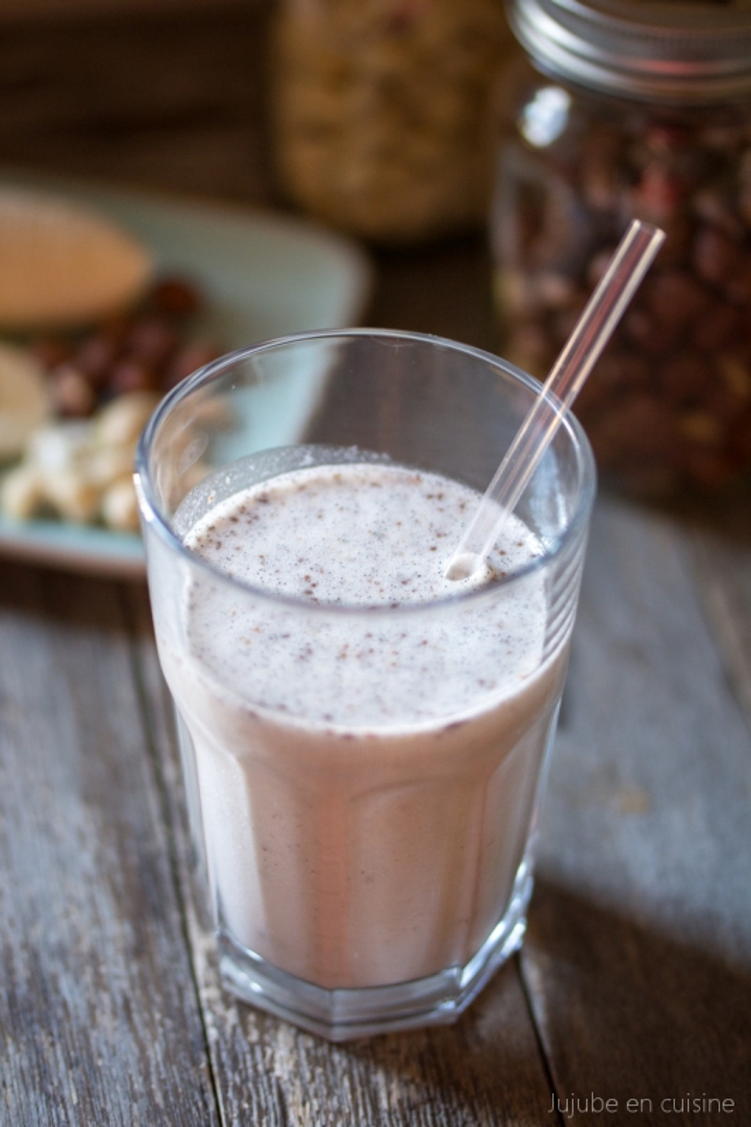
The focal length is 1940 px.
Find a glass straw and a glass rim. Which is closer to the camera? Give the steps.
Glass straw: at (555, 395), depth: about 37.3 cm
Glass rim: at (307, 606), depth: about 32.9 cm
Compare the depths: 32.9 < 37.3
Closer: glass rim
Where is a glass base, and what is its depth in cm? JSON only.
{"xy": [376, 999], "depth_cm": 40.9}
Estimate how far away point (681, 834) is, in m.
0.451
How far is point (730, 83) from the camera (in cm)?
47.1
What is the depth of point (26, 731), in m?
0.471
